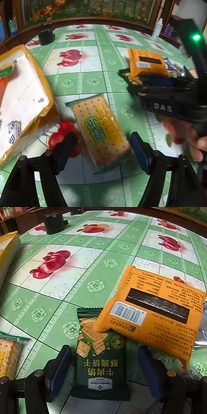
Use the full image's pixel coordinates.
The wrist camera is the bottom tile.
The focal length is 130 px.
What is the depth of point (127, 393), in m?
0.099
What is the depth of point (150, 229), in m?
0.311
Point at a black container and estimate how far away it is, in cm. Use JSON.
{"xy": [53, 222], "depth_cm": 27.2}
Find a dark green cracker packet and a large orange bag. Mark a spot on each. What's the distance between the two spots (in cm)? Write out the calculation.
Dark green cracker packet: pixel (99, 357), depth: about 11.2 cm
Large orange bag: pixel (152, 309), depth: about 10.7 cm
Difference across the image: about 6.3 cm
Depth difference = 11.2 - 10.7 = 0.5 cm
Straight-line distance = sqrt(difference across the image^2 + depth difference^2) = sqrt(6.3^2 + 0.5^2) = 6.3 cm
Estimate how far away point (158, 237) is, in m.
0.277
